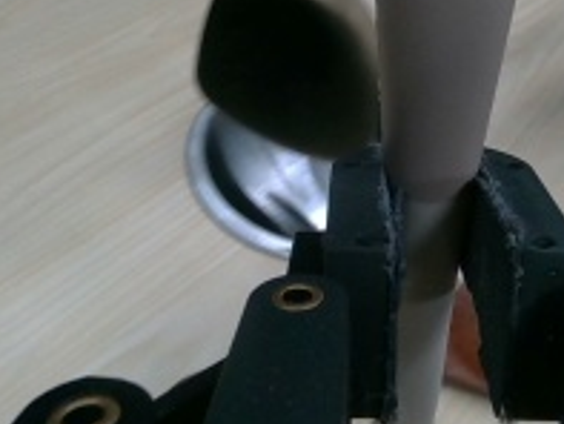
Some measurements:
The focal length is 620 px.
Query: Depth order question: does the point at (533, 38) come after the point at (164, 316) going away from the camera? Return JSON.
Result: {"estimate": true}
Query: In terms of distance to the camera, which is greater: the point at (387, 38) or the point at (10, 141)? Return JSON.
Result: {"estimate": "point at (10, 141)"}
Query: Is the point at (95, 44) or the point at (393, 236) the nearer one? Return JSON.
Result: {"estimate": "point at (393, 236)"}
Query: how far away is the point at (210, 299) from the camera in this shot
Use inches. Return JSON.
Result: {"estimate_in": 12.0}
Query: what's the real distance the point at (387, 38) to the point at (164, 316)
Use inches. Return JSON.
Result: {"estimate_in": 9.6}
